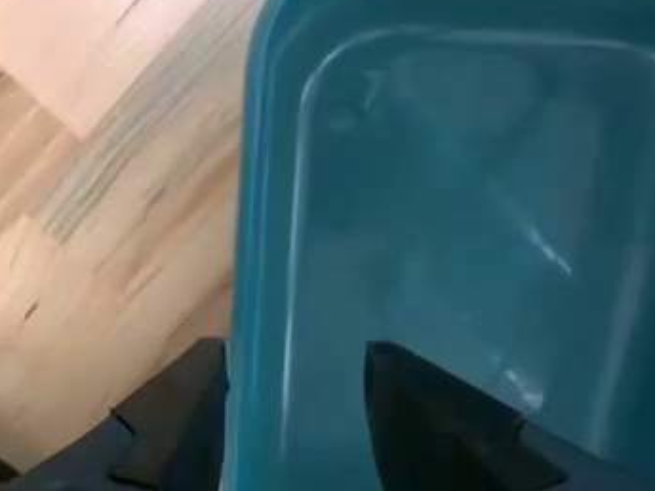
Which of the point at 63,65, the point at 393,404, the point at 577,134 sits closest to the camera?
the point at 393,404

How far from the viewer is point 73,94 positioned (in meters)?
0.171

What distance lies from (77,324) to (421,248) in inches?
4.36

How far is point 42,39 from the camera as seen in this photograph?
0.165m

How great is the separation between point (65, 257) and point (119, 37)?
0.068 metres

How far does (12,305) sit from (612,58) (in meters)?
0.193

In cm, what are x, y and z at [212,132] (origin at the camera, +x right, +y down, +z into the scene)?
(-3.4, -3.3, 18.0)

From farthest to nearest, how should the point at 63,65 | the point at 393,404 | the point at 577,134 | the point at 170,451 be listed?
the point at 577,134
the point at 63,65
the point at 393,404
the point at 170,451

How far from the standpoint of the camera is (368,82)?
17.7 centimetres

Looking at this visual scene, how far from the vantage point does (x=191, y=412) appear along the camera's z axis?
0.240 feet

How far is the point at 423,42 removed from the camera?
0.176 meters

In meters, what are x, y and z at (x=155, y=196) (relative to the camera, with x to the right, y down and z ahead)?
(-0.052, -0.015, 0.183)

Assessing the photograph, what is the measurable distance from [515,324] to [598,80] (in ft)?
0.245

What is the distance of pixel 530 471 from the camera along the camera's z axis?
0.065 meters

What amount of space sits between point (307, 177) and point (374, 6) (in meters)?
0.049

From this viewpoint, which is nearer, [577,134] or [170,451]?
[170,451]

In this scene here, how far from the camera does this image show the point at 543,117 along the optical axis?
0.187 m

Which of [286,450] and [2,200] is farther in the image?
[286,450]

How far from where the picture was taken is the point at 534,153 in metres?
0.189

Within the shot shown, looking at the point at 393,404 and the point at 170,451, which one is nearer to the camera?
the point at 170,451

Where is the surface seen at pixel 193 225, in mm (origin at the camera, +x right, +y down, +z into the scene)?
(-42, -6, 187)

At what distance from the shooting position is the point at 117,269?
0.187m

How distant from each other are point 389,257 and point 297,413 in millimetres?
58
